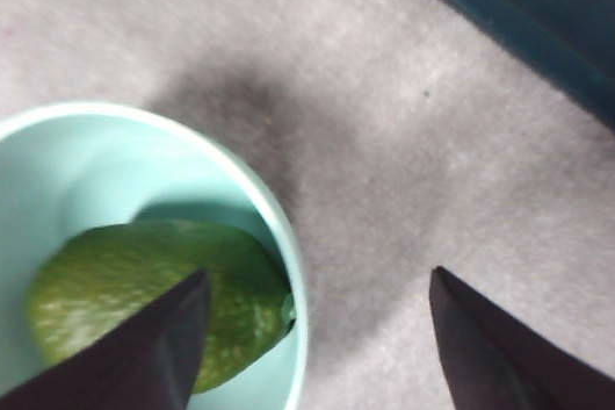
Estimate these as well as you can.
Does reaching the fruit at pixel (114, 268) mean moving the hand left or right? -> The answer is left.
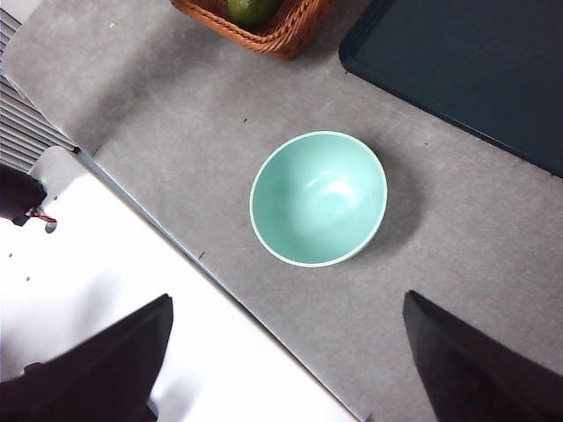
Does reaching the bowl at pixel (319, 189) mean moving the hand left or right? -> The answer is right.
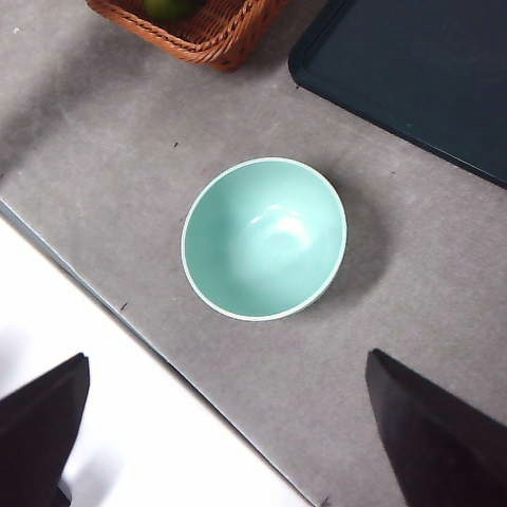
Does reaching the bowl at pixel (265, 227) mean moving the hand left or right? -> The answer is right.
